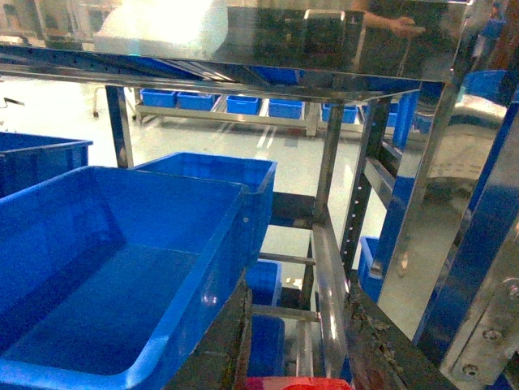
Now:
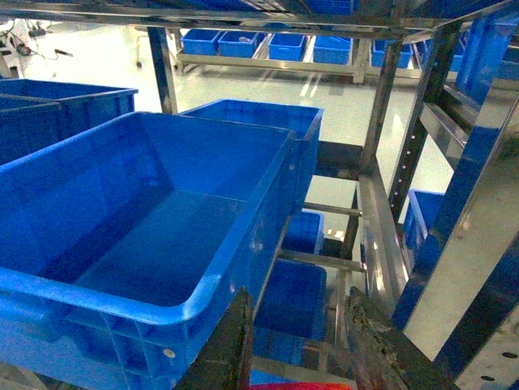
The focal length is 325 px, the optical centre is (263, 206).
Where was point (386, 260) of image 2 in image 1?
[339, 308]
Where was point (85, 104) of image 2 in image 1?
[34, 156]
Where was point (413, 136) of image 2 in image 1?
[359, 187]
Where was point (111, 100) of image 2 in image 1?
[63, 152]
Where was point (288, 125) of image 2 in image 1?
[243, 178]
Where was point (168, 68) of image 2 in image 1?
[125, 121]
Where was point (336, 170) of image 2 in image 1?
[292, 219]
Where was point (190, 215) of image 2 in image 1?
[143, 270]
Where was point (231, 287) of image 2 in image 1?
[180, 348]
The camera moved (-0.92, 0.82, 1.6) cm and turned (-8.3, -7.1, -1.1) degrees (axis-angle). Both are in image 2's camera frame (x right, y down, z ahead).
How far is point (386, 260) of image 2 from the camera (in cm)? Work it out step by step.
In image 1: (339, 308)
Lens distortion: small
Without the rotation = (339, 308) rotated by (8.3, 7.1, 1.1) degrees = (378, 263)
Parallax in x = 378 − 386 = -8 px, too small to triangulate
Depth ≈ 55.6 cm
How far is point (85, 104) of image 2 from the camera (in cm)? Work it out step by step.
In image 1: (34, 156)
Lens distortion: small
Without the rotation = (34, 156) rotated by (8.3, 7.1, 1.1) degrees = (85, 108)
Parallax in y = 108 − 104 = 4 px, too small to triangulate
Depth ≈ 88.5 cm
